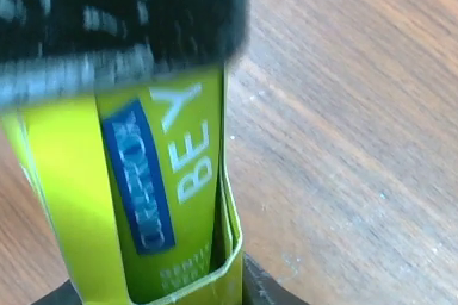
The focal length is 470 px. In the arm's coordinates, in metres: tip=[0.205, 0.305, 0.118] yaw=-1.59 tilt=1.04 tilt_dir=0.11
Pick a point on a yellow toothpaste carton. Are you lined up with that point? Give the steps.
Yellow toothpaste carton: at (136, 197)
Spot straight below the gripper: (174, 260)
Error right in the image ≈ 0.009 m (measured parallel to the ground, though from here the point appears left of the landing spot)
Error up in the image ≈ 0.008 m
Image right, in the arm's axes = (cos(yaw), sin(yaw)) = (cos(-1.59), sin(-1.59)) = (-0.019, -1.000)
Image up, in the arm's axes = (-sin(yaw), cos(yaw)) = (1.000, -0.019)
Move = error right × image right + error up × image up = 0.009 × (-0.019, -1.000) + 0.008 × (1.000, -0.019) = (0.008, -0.009) m
New position = tip + move = (0.205, 0.305) + (0.008, -0.009) = (0.213, 0.296) m
Length of the move = √(0.008² + (-0.009)²) = 0.012 m
Lined up (within 0.02 m)? 0.012 < 0.02, so yes
